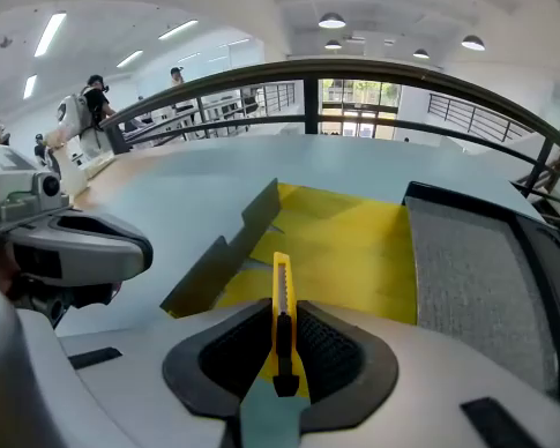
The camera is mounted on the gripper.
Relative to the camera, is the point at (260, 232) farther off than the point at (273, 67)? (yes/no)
no
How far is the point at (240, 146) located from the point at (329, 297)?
Somewhere around 534 mm.
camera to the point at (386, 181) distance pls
It's roughly 303 mm from the lens.
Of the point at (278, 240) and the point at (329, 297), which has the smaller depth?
The point at (329, 297), I think.
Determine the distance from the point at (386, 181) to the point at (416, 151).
Around 247 mm.
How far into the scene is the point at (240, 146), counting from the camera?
540 mm from the camera.
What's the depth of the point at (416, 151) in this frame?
It's about 404 mm away.
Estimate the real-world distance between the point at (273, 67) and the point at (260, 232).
Around 634 mm, point to point.
